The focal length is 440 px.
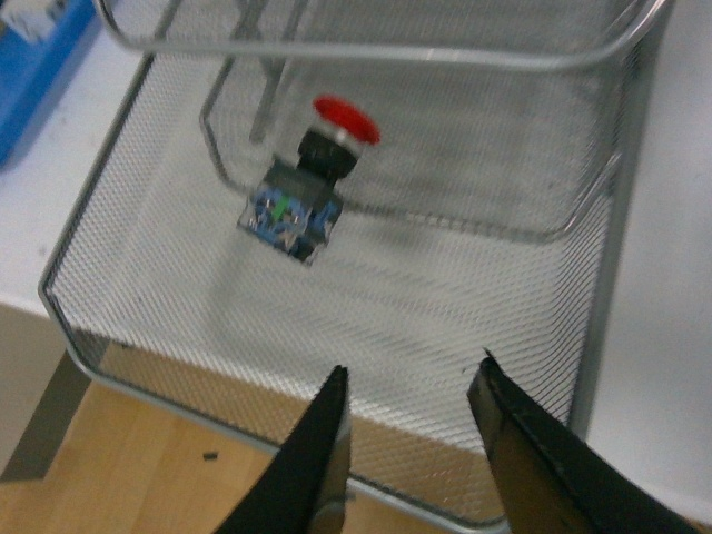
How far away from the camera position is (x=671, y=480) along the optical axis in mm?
230

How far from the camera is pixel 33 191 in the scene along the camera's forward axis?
15.23 inches

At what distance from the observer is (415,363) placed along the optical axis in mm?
281

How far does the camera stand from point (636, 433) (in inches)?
9.47

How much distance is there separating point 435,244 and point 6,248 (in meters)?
0.353

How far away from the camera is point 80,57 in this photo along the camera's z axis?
0.424 m

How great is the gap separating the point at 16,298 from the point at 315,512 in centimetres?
37.8

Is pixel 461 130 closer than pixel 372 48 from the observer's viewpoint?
No

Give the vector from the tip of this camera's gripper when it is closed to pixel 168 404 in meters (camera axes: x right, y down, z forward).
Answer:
(-0.111, 0.050, 0.142)

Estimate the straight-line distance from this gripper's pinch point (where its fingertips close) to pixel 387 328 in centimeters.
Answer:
19.4

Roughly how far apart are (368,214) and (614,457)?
0.697 ft

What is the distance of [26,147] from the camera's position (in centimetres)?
40.8

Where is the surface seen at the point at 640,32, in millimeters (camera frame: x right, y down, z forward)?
(90, -76, 140)

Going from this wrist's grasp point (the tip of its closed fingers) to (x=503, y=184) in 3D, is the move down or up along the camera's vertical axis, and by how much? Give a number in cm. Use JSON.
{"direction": "up", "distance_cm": 8.3}

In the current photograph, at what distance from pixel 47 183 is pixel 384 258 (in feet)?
1.015

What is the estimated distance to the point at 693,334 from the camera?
249 mm

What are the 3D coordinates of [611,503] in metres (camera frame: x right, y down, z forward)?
(0.035, 0.032, 0.061)

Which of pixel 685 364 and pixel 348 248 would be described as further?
pixel 348 248

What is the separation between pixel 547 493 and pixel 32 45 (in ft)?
1.729

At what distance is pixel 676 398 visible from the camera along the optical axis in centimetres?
24.1

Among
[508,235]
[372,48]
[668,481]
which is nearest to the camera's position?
[372,48]

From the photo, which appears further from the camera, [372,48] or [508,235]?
[508,235]

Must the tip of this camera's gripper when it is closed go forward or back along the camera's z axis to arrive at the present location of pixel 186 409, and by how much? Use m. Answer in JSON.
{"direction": "forward", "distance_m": 0.143}

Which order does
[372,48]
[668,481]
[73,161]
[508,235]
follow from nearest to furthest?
1. [372,48]
2. [668,481]
3. [508,235]
4. [73,161]

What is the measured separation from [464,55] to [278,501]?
0.159m

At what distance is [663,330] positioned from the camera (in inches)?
9.97

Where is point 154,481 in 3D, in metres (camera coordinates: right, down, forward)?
(-0.508, 0.525, 1.104)
